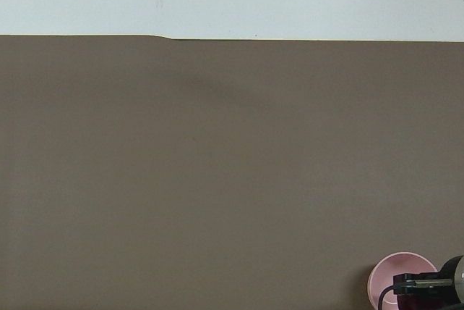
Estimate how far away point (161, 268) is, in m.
0.873
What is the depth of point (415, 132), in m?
0.904
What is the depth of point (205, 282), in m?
0.869
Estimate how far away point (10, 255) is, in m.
0.866
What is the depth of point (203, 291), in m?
0.865
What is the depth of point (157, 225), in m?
0.886
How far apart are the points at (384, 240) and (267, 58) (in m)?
0.397
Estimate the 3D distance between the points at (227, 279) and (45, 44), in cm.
55.3
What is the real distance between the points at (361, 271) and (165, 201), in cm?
36.8
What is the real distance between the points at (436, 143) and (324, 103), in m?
0.216
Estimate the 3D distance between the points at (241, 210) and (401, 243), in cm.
29.3
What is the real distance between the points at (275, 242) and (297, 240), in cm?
3.9
